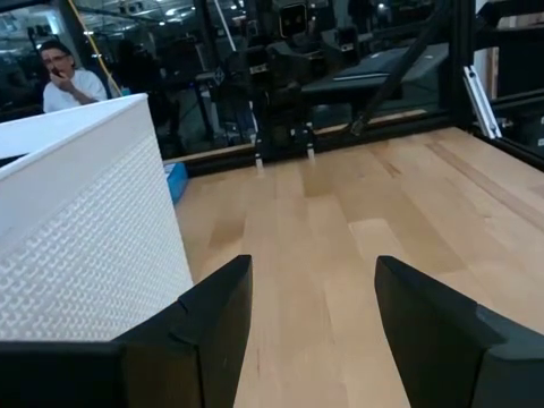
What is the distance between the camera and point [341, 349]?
26.3cm.

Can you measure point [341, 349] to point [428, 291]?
20.4cm.

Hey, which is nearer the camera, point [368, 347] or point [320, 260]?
Point [368, 347].

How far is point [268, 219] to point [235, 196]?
9.4cm.

